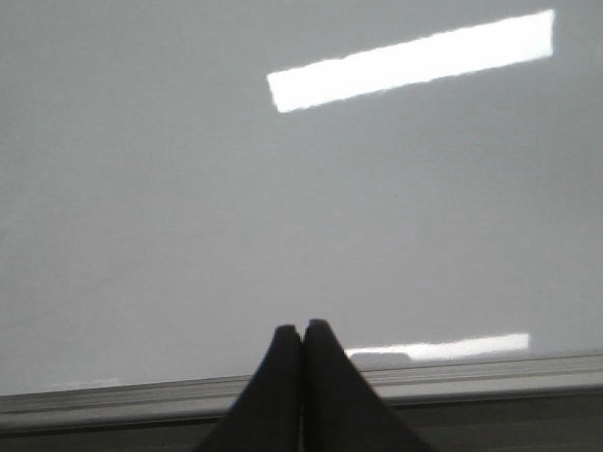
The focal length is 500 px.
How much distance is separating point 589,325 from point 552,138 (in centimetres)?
10.7

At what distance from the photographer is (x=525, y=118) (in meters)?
0.298

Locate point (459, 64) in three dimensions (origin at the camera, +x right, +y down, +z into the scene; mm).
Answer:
(99, -101, 315)

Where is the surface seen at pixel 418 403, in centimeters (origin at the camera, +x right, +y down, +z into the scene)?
(6.2, 9.4, 26.9)

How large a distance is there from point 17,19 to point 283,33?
0.705 feet

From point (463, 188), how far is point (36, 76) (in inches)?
12.34

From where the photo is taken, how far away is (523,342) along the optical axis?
0.881 ft

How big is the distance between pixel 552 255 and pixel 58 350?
297 millimetres

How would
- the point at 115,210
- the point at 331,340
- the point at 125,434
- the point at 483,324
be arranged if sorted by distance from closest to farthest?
the point at 331,340, the point at 483,324, the point at 125,434, the point at 115,210

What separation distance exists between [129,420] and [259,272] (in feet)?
0.366

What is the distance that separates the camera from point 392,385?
272 millimetres

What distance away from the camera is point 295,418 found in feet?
0.252

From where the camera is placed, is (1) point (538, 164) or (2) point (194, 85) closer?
(1) point (538, 164)

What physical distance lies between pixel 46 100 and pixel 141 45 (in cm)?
7.9

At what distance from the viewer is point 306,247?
303mm

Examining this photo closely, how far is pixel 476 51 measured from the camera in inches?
12.38

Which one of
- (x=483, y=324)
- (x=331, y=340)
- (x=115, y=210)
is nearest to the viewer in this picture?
(x=331, y=340)

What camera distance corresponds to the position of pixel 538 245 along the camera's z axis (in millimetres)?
279

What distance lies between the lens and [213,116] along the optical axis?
1.110 ft

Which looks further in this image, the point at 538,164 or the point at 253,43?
the point at 253,43

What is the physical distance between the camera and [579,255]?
0.274 m

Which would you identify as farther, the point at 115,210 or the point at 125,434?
the point at 115,210

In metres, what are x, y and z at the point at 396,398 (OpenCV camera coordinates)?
(0.050, 0.092, 0.270)
